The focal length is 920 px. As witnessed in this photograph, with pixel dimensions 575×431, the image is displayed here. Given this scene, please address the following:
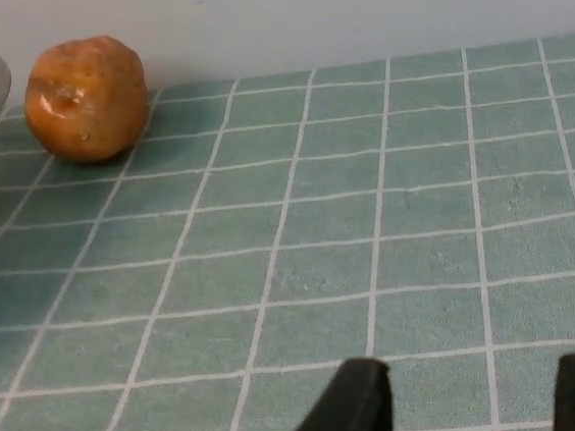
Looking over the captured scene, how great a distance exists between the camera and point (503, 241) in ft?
1.338

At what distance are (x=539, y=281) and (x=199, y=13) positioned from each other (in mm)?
305

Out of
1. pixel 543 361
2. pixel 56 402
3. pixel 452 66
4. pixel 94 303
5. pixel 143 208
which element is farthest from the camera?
pixel 452 66

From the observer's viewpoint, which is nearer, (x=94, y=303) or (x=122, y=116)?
(x=94, y=303)

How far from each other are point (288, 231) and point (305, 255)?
24mm

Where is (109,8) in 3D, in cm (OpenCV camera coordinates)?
(-10.8, -12.8, 59.4)

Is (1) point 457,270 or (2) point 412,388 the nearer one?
(2) point 412,388

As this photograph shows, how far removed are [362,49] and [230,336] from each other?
25.6cm

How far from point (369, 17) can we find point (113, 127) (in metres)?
0.170

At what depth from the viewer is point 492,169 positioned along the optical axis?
0.458 m

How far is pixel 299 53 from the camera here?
0.597m

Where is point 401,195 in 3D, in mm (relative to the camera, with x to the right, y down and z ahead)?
(56, -10, 458)

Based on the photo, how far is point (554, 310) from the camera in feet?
1.191

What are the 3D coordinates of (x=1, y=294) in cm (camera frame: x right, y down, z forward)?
(-13.3, 3.7, 46.8)

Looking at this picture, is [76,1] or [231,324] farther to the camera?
[76,1]

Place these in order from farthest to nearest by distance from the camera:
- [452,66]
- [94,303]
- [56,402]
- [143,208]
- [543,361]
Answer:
[452,66] → [143,208] → [94,303] → [56,402] → [543,361]

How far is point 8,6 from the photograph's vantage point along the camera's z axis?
1.977 ft

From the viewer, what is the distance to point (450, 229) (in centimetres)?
42.5

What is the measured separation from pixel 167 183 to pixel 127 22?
13.4cm

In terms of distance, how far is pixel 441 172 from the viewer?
467 mm

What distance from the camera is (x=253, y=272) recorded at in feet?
1.426

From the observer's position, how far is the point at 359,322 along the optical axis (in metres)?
0.387

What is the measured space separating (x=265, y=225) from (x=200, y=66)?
0.186 m
